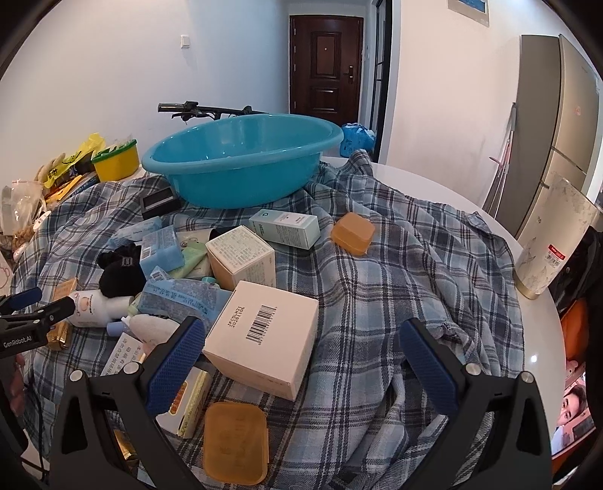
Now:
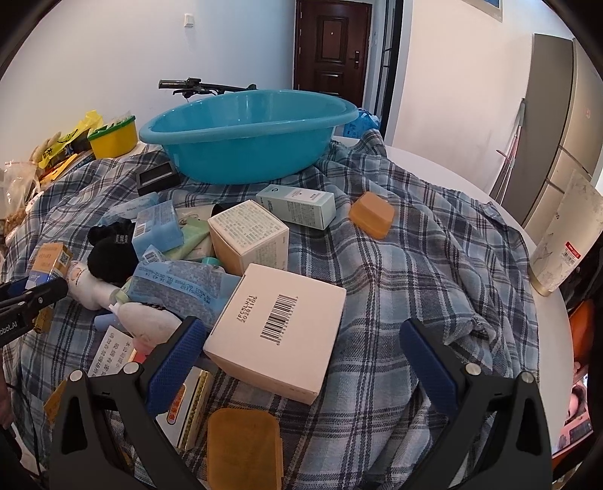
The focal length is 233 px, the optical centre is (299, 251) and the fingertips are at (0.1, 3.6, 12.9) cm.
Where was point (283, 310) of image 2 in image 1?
[265, 317]
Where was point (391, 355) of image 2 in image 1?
[366, 358]
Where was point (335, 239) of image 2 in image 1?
[319, 257]
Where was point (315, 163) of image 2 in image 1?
[304, 186]
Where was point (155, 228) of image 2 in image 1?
[159, 252]
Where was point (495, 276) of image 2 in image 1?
[477, 284]
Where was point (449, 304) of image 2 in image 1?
[421, 312]
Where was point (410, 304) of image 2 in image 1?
[385, 313]
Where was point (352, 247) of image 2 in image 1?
[331, 265]
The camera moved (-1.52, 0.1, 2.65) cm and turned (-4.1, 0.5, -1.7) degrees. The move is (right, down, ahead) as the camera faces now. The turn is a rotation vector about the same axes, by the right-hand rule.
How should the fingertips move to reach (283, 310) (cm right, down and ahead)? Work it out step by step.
In image 1: (265, 317)
Lens distortion: too large to triangulate
Depth by eye ≈ 11.1 cm
Right of the camera = (x - centre x) × depth / focal length = (283 - 299) × 11.1 / 233 = -0.8 cm
Down from the camera = (y - centre y) × depth / focal length = (310 - 251) × 11.1 / 233 = 2.8 cm
Offset = (right, down, depth) - fingertips = (-0.8, 2.8, 11.1) - (0.1, 3.6, 12.9) = (-0.9, -0.8, -1.8) cm
Is that point where the fingertips would close? maybe
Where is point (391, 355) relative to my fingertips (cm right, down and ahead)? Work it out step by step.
In image 1: (366, 358)
Lens distortion: too large to triangulate
Depth by eye ≈ 13.6 cm
Right of the camera ≈ 6.1 cm
Down from the camera ≈ 6.9 cm
Offset = (right, down, depth) - fingertips = (6.1, 6.9, 13.6) - (0.1, 3.6, 12.9) = (6.0, 3.3, 0.7) cm
Is that point where the fingertips would close? no
